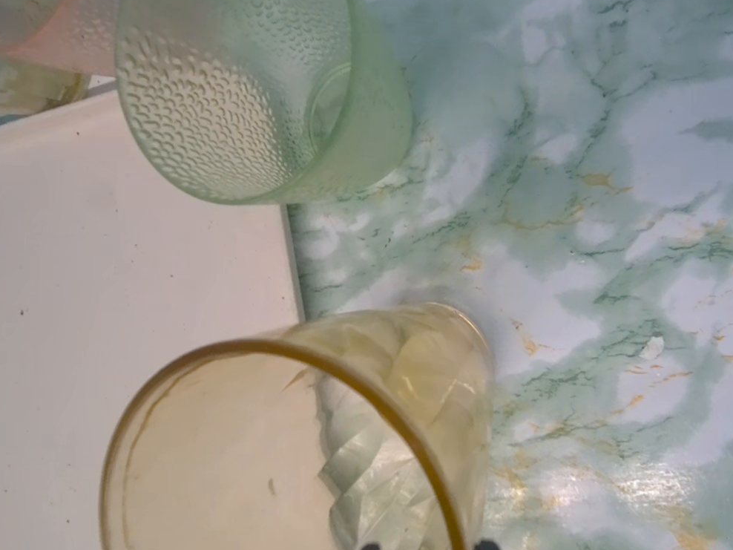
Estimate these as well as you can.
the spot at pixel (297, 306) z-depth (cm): 24.4
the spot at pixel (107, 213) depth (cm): 28.8
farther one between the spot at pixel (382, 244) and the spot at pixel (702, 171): spot at pixel (382, 244)
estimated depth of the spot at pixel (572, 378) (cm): 20.8
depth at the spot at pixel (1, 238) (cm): 31.7
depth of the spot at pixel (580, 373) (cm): 20.6
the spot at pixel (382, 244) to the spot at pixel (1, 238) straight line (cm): 23.2
